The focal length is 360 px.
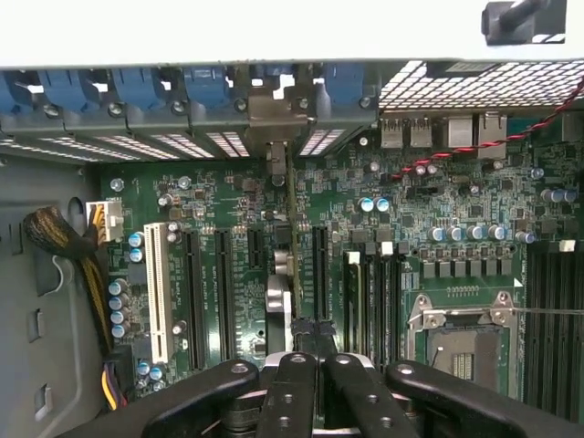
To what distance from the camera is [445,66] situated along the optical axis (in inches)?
3.69

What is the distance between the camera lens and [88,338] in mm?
215

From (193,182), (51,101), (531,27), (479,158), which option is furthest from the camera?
(193,182)

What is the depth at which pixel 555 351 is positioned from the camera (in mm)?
243

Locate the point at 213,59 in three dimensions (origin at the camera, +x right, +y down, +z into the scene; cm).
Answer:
(-1.6, -3.5, 7.6)

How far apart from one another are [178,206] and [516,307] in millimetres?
234

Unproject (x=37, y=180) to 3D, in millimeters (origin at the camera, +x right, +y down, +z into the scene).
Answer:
(-124, -21, 173)

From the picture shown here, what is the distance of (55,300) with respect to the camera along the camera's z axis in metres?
0.18

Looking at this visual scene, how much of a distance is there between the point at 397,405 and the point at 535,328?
0.693 ft

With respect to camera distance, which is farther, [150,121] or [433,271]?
[433,271]

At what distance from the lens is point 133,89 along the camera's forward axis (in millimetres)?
103

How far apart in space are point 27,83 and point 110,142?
0.122ft

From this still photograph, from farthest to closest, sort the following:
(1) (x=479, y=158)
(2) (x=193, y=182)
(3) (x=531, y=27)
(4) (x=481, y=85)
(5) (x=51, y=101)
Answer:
(2) (x=193, y=182) → (1) (x=479, y=158) → (4) (x=481, y=85) → (5) (x=51, y=101) → (3) (x=531, y=27)

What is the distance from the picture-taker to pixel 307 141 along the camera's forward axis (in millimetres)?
157

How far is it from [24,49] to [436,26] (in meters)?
0.09

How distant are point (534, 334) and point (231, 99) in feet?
0.82

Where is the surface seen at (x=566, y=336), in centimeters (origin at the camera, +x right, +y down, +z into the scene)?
(18.8, 7.7, 24.2)

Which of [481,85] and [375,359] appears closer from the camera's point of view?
[481,85]

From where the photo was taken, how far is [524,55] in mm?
80

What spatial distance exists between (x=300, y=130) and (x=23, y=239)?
137mm

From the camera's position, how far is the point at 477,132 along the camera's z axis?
0.668 ft

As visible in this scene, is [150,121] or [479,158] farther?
[479,158]

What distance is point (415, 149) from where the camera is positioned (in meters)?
0.23
